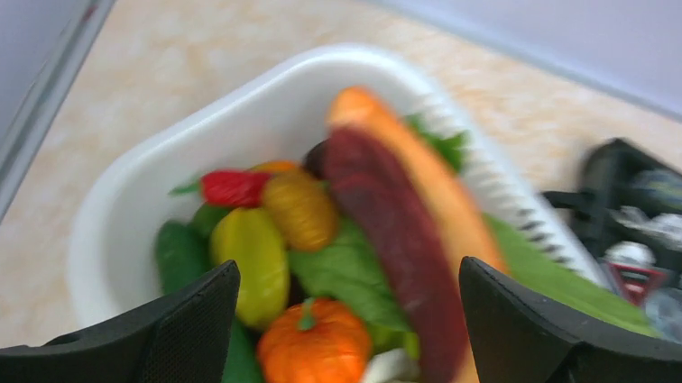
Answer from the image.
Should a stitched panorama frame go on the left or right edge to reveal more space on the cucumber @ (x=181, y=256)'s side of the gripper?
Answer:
Left.
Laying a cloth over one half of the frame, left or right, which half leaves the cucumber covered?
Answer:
Left.
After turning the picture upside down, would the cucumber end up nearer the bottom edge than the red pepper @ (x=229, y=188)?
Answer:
No.
